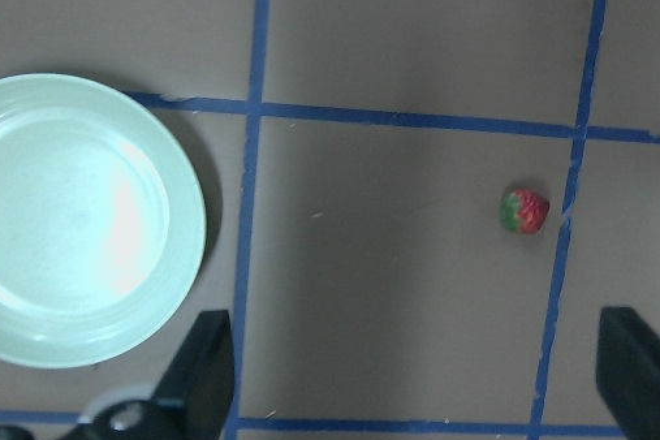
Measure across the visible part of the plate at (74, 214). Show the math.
Real size ≈ 20.0 cm
Edges: (74, 77), (74, 366)
Size in pixels = 366 - 77 = 289 px
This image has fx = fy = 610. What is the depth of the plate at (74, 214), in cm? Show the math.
Distance from the camera = focal length × real size / size in pixels = 610 × 20.0 / 289 = 42.2 cm
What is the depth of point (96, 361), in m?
0.424
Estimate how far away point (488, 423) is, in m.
0.485
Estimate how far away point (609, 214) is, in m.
0.464
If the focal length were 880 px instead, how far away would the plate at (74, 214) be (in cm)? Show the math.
Distance from the camera = focal length × real size / size in pixels = 880 × 20.0 / 289 = 60.9 cm
